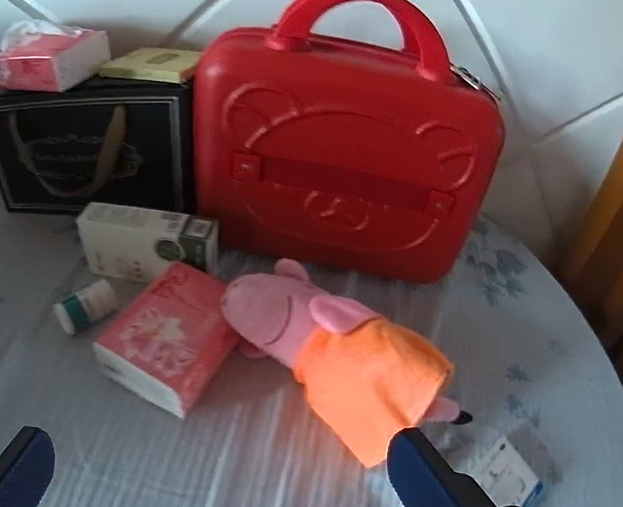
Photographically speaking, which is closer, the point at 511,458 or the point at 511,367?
the point at 511,458

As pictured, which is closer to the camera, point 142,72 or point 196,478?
point 196,478

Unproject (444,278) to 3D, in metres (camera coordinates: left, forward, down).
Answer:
(-0.168, 0.494, 0.027)

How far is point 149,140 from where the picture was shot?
1.321 feet

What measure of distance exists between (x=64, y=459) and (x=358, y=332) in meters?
0.25

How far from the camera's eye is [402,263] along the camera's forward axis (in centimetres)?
43.0

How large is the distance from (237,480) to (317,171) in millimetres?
271

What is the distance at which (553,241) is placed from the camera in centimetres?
68.6

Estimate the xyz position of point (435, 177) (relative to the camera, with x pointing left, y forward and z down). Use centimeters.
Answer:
(-11.7, 36.2, -7.1)

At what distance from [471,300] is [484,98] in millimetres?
244

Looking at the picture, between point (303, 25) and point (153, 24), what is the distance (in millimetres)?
249

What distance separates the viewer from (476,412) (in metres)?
0.36

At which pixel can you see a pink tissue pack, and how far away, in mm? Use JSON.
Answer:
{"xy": [167, 346], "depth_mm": 291}

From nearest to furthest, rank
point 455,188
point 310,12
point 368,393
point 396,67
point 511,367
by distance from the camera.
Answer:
point 368,393 → point 310,12 → point 396,67 → point 455,188 → point 511,367

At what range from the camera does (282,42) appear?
31.9cm

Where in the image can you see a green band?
(85,307)

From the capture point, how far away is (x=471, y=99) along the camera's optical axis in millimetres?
328

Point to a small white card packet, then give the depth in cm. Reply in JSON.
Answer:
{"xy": [504, 472], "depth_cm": 29.7}

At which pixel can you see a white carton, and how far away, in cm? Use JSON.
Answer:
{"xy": [148, 241], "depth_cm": 36.4}

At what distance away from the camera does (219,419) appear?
308 mm

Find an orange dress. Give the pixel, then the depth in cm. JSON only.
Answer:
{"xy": [335, 350], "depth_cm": 27.9}

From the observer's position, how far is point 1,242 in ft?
1.35
